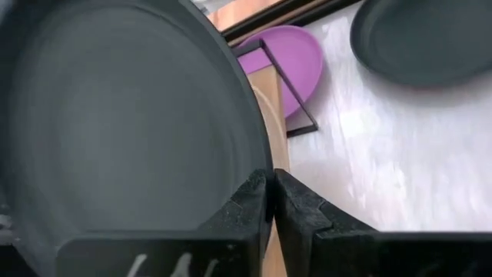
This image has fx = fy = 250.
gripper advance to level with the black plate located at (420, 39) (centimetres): 22.2
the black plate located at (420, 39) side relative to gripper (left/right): right
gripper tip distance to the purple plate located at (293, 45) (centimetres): 33.0
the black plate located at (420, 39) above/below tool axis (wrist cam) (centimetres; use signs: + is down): -6.9
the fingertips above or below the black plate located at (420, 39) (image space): below
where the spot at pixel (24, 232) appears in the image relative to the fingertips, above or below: below
